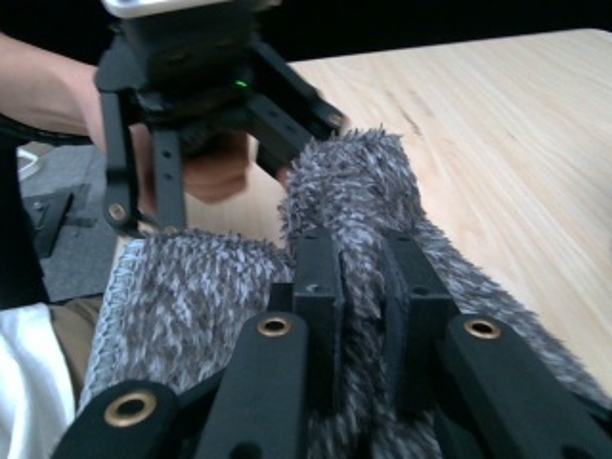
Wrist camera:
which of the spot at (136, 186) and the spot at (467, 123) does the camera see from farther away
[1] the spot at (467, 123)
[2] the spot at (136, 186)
1
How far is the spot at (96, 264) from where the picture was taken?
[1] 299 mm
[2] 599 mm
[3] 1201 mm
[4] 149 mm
3
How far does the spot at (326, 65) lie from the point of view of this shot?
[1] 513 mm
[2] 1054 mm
1
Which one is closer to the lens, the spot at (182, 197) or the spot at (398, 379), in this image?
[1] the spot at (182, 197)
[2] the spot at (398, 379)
2
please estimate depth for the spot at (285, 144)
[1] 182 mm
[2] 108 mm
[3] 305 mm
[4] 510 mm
1
